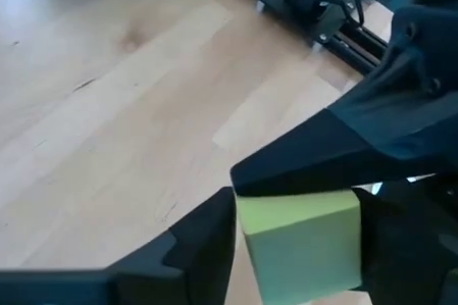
From this vantage point, how far off is the light green block, in m? -> 0.087 meters
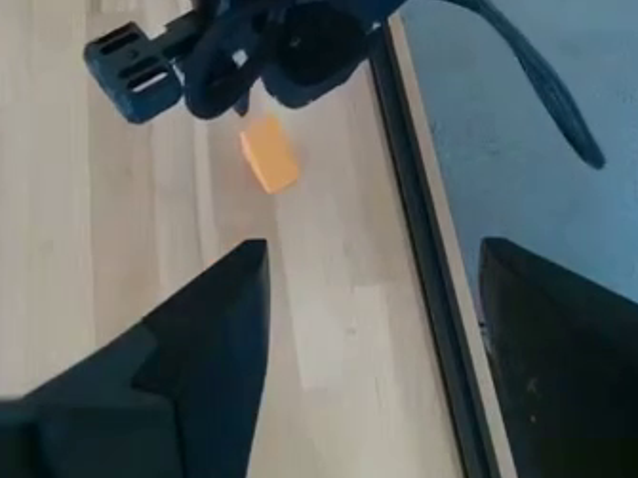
From this vantage point, how far off is the orange block, in m? -> 0.505 meters
